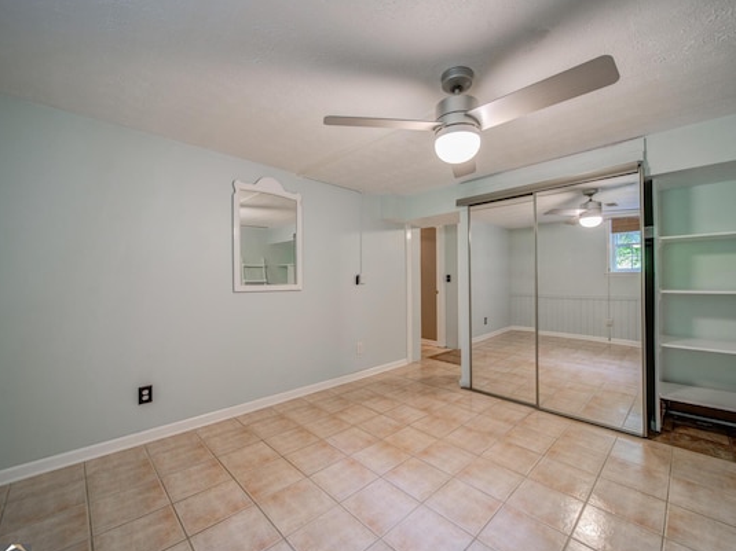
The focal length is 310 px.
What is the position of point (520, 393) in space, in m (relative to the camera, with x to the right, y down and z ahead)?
(1.59, 1.22, 3.06)

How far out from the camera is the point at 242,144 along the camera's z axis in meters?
2.58

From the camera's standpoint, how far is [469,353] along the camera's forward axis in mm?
3358

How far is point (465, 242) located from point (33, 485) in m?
3.77

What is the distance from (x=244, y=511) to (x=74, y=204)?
223 centimetres

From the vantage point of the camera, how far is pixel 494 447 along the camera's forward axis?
85.4 inches

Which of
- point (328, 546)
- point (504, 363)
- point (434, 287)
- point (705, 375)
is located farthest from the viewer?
point (434, 287)

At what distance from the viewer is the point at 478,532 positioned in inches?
56.5

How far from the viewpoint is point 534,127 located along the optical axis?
6.98ft

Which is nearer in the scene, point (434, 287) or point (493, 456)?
point (493, 456)

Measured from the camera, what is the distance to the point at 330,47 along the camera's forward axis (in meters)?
1.45

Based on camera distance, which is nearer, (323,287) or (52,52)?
(52,52)

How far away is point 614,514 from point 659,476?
598 millimetres

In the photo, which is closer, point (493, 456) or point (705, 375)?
point (493, 456)

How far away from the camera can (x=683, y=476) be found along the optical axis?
5.80 feet

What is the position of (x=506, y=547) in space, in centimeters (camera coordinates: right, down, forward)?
(64, 124, 135)

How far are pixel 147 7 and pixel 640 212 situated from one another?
3.19m

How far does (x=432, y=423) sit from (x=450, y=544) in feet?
3.90

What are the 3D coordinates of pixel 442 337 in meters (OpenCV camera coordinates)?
(1.33, 1.09, 5.29)

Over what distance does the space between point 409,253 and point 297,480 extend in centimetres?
309

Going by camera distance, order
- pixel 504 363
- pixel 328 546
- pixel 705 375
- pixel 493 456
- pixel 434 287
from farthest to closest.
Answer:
pixel 434 287 → pixel 504 363 → pixel 705 375 → pixel 493 456 → pixel 328 546

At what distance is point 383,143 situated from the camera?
243 cm

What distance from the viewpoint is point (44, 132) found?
2098 millimetres
